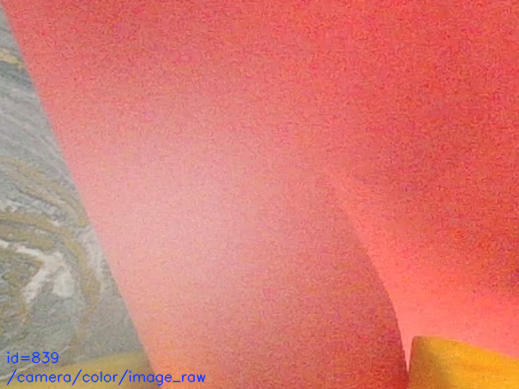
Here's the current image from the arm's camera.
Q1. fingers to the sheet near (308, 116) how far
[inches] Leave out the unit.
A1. 1.8

